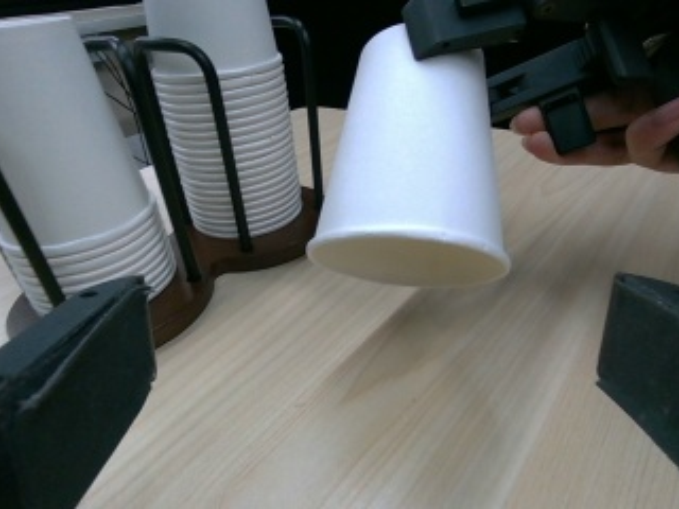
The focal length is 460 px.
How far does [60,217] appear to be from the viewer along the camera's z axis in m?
0.200

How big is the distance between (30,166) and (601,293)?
273mm

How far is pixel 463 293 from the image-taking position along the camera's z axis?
0.806 ft

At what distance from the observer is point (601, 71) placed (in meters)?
0.208

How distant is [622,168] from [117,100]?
1.676m

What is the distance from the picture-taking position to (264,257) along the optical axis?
275mm

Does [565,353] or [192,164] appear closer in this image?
[565,353]

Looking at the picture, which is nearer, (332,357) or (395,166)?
(395,166)

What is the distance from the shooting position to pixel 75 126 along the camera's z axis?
0.194m

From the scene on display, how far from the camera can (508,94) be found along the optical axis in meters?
0.229

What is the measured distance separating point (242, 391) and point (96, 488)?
0.063m

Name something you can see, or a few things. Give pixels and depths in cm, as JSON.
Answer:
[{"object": "single white paper cup", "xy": [414, 160], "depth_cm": 15.7}]

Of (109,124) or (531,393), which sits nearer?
(531,393)

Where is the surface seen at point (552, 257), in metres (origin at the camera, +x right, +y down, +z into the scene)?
(0.125, 0.002, 0.268)

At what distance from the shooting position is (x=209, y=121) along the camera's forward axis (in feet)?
0.815

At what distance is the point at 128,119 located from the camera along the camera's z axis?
1679 millimetres

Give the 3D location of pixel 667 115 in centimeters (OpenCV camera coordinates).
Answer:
(12.6, -5.3, 17.5)

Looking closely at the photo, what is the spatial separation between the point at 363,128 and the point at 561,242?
0.172m
